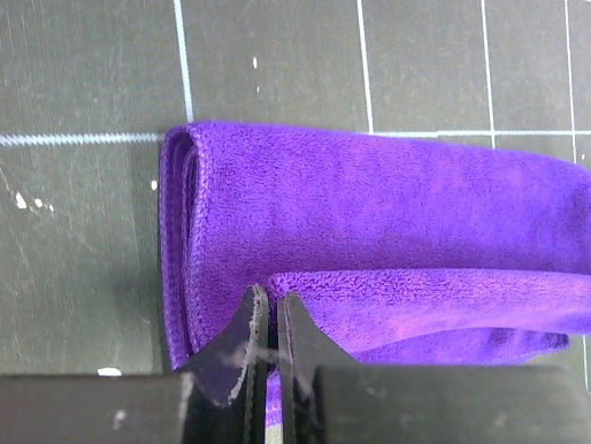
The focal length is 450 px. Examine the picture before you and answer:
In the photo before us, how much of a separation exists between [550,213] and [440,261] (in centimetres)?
10.4

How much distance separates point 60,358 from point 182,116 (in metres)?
0.111

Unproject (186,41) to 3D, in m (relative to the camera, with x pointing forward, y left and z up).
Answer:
(0.201, 0.048, 0.079)

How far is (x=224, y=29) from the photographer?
0.211 meters

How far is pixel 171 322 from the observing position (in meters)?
0.185

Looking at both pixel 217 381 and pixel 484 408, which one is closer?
pixel 484 408

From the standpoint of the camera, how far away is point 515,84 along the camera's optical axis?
32.9 cm

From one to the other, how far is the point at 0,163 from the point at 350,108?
0.167 meters

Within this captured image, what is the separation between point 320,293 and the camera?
162mm

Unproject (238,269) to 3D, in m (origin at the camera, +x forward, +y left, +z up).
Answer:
(0.182, 0.023, -0.019)

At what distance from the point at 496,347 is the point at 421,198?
0.102m

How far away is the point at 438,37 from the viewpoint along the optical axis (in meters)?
0.287

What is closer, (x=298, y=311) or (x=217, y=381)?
(x=217, y=381)

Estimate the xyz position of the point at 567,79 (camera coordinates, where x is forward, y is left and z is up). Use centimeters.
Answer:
(36.6, -21.5, 11.2)

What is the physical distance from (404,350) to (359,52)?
161 mm

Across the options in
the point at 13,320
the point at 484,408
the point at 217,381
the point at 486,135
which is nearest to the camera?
the point at 484,408

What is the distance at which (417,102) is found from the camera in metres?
0.276

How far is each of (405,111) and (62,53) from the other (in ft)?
0.597

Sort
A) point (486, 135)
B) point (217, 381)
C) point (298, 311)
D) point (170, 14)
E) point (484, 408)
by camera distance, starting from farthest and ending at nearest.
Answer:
point (486, 135)
point (170, 14)
point (298, 311)
point (217, 381)
point (484, 408)

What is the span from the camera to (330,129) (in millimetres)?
218

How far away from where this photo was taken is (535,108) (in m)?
0.341

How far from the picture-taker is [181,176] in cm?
18.8

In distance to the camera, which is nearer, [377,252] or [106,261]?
[106,261]
